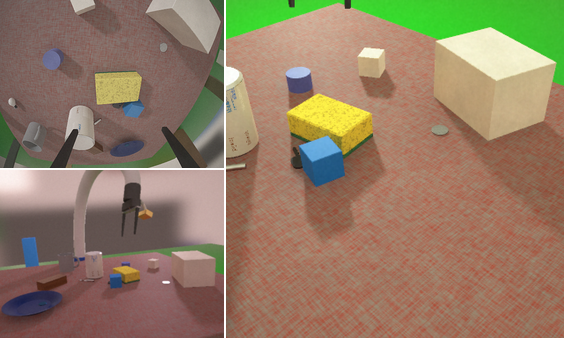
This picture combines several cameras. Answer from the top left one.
Depth reading at the key at (117, 105)? Answer in m.
0.318 m.
Distance of the sponge at (117, 86) from the lens? Answer in m.
0.241 m.
Is the cylinder at (53, 58) farther from the camera than the block at (133, 108)?
No.
Depth of the can at (84, 126) from the viewer? Answer in m.
0.234 m.
how far away is the coin at (163, 47) from the camera in this shot
Answer in m.
0.253 m.
Can you tell how far the surface at (184, 43) is from the camera? Answer in m.
0.232 m.
